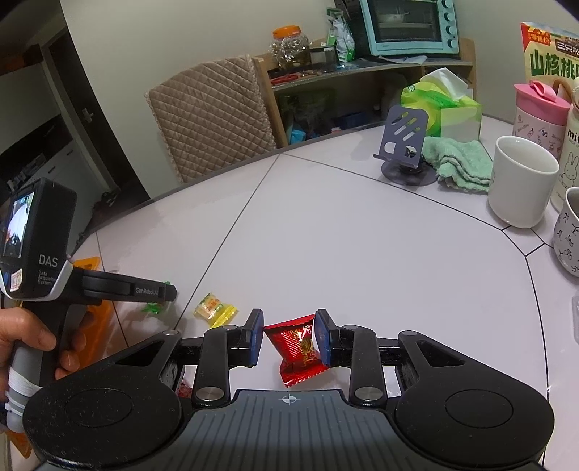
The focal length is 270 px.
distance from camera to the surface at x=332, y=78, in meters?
Maybe 1.096 m.
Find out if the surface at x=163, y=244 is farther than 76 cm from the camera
no
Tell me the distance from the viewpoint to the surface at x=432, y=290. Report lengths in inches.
It's roughly 8.8 in from the lens.
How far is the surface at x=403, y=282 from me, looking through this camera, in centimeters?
It's roughly 23.8 cm from the lens.
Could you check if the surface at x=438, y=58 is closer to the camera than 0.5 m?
no
